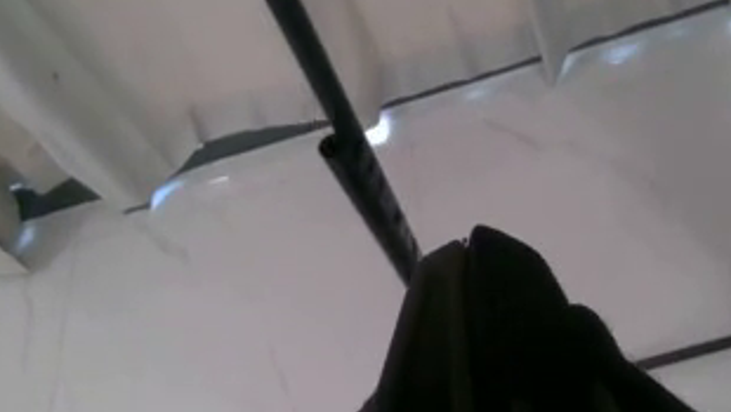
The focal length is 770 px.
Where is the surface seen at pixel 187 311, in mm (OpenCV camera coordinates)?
(-344, 208, 1505)

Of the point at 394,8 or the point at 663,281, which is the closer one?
the point at 663,281

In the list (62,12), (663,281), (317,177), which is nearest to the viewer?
(663,281)

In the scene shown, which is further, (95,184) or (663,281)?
(95,184)

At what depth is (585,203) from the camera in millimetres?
1352

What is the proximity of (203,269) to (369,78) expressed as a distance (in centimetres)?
50.4

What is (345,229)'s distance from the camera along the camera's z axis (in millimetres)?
1491

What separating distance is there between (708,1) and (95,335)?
1.371 meters

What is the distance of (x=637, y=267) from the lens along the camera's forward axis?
125.0 cm

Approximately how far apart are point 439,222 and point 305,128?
0.399m

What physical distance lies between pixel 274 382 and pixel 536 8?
83.1 cm

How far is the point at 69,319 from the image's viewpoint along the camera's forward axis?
5.240ft

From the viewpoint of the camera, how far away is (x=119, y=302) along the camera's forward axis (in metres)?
1.578

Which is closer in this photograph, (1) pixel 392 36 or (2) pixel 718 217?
(2) pixel 718 217

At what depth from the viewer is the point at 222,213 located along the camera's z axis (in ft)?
5.312

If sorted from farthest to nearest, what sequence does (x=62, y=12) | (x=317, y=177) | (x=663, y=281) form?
(x=317, y=177)
(x=62, y=12)
(x=663, y=281)

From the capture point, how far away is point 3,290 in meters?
1.705

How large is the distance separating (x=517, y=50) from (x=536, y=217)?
1.257 ft

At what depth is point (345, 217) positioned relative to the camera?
59.32 inches

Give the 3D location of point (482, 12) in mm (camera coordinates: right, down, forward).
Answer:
(226, -367, 1500)

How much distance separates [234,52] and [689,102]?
33.70 inches

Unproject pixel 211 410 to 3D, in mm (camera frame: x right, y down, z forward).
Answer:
(-274, 367, 1359)

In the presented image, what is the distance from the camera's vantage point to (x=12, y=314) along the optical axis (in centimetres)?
165.4
